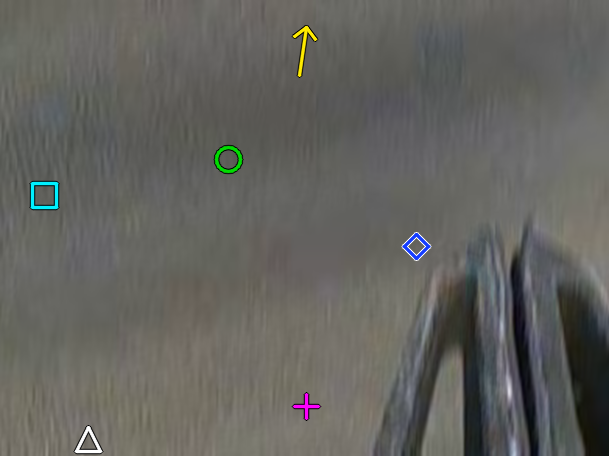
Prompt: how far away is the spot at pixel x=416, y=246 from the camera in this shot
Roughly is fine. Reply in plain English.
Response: Along the camera's viewing axis, the spot at pixel x=416, y=246 is 149 millimeters out.

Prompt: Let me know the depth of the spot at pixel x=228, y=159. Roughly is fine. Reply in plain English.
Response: From the look of it, the spot at pixel x=228, y=159 is 139 millimeters from the camera.

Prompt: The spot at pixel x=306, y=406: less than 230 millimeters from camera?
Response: yes

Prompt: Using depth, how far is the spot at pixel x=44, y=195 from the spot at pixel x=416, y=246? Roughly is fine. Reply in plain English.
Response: Taking depth into account, the spot at pixel x=44, y=195 and the spot at pixel x=416, y=246 are 53 millimeters apart.

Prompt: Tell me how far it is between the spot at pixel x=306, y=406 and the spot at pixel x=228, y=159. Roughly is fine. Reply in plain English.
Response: The spot at pixel x=228, y=159 lies at a distance from the spot at pixel x=306, y=406 of about 36 millimeters.

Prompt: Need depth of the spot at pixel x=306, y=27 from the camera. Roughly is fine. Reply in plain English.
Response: Measured from the camera, the spot at pixel x=306, y=27 is 143 millimeters away.

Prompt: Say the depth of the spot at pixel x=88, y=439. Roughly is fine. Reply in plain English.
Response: The spot at pixel x=88, y=439 is at a depth of 133 millimeters.

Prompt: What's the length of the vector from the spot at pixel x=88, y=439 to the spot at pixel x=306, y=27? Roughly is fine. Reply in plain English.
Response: From the spot at pixel x=88, y=439 to the spot at pixel x=306, y=27 it is 63 millimeters.

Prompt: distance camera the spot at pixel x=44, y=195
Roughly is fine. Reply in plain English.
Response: The z-distance from the camera to the spot at pixel x=44, y=195 is 130 millimeters.

